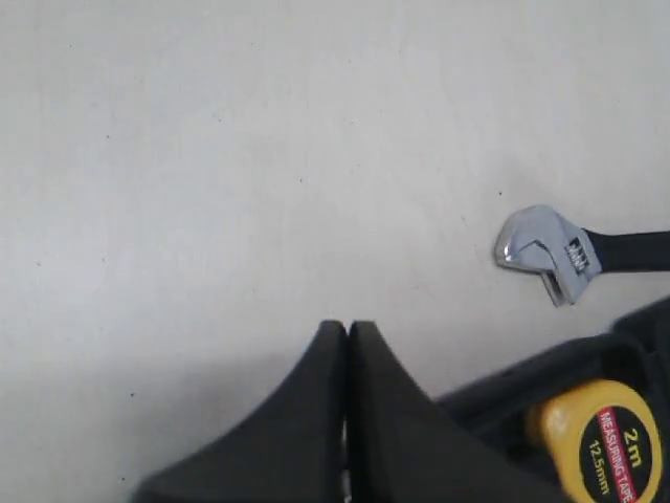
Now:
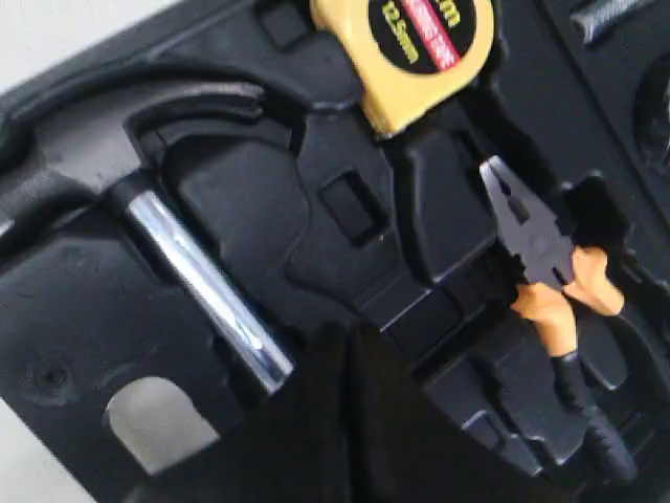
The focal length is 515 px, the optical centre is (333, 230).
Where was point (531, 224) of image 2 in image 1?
out of view
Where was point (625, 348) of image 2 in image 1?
out of view
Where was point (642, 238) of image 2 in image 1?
out of view
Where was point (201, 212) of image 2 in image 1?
out of view
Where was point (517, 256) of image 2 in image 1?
out of view
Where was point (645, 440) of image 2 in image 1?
out of view
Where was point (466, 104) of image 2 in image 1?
out of view
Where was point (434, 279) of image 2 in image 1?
out of view
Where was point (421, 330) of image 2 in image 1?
out of view
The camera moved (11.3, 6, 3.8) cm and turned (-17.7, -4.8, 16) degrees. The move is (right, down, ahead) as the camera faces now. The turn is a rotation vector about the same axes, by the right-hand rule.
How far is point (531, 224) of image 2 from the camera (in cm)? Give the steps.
Match in image 1: out of view, so can't triangulate
Depth by eye ≈ 20.3 cm
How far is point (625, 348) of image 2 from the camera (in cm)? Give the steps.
Match in image 1: out of view, so can't triangulate
Depth by eye ≈ 23.0 cm
